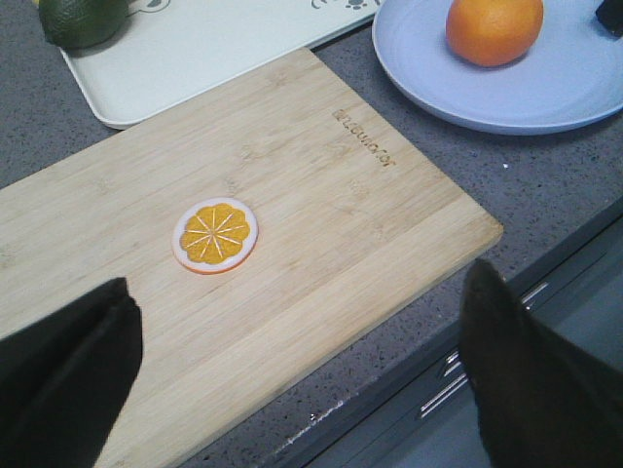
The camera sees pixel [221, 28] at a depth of 473 mm.
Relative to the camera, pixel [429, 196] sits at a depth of 328 mm.
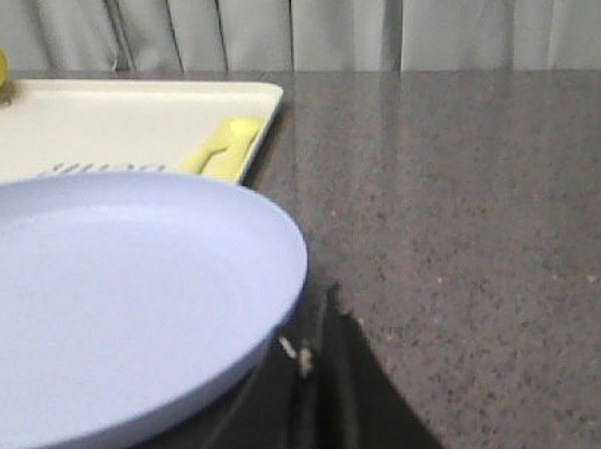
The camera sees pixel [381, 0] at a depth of 719 mm.
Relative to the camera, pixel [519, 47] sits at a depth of 720 mm.
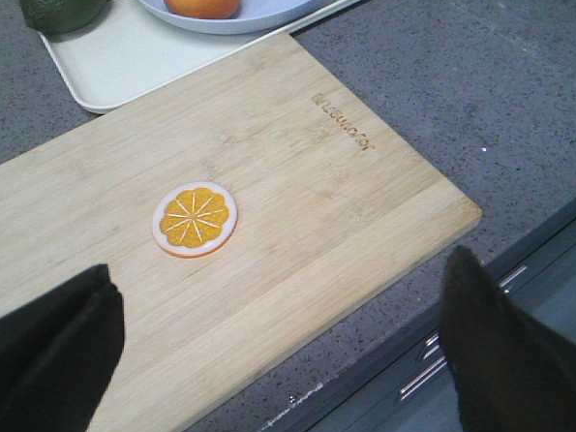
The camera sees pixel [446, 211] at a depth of 311 mm.
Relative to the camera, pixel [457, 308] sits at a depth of 98 mm.
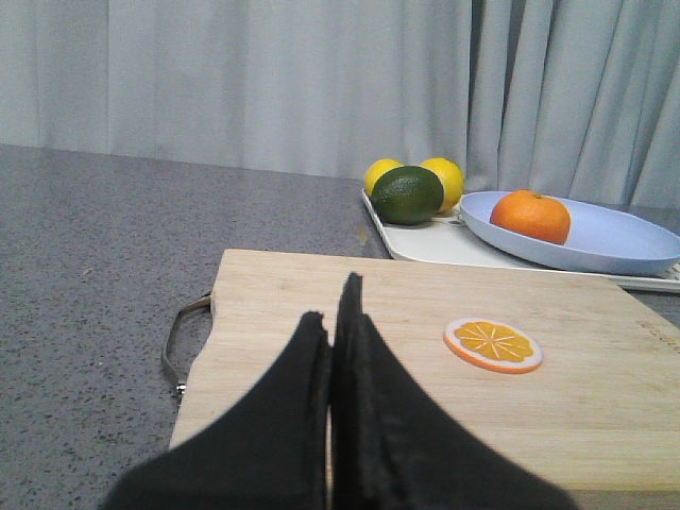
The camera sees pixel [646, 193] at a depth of 862 mm.
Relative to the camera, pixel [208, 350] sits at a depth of 275 mm.
